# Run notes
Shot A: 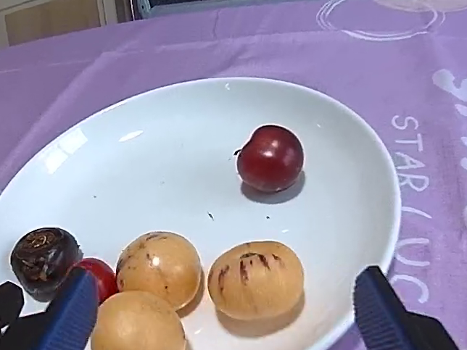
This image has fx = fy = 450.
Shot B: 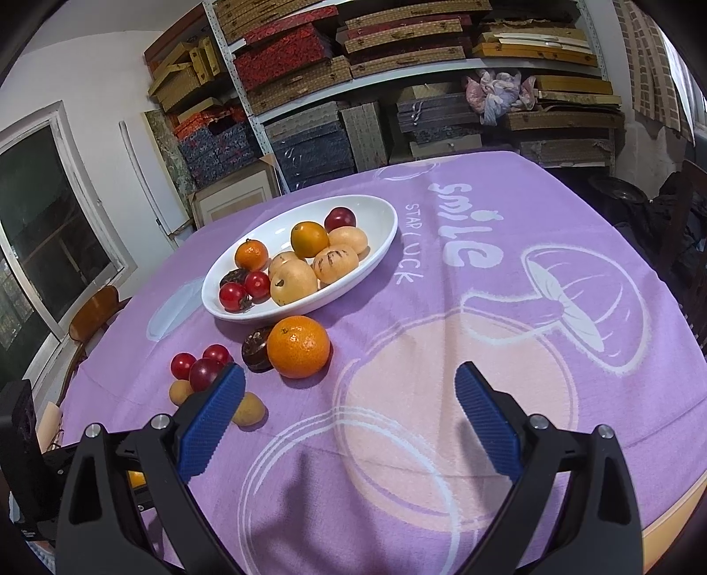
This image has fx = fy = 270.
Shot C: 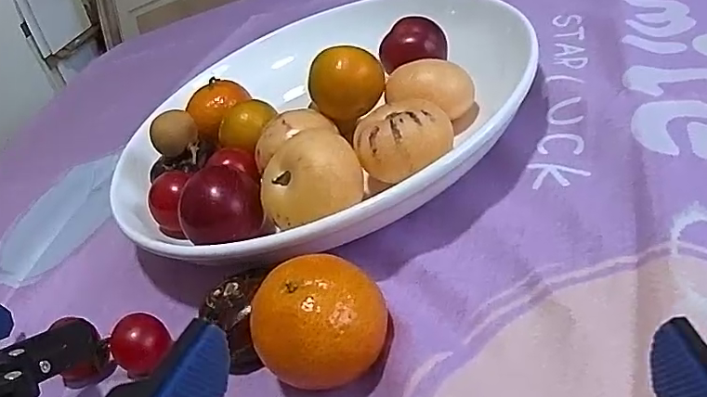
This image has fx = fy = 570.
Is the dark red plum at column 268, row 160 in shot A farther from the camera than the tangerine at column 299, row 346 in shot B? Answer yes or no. yes
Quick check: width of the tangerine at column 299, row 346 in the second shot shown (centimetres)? 4.7 cm
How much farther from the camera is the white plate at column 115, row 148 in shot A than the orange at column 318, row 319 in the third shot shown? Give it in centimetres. 16.1 cm
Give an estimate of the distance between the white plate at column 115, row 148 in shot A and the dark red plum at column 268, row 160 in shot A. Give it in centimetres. 13.5 cm
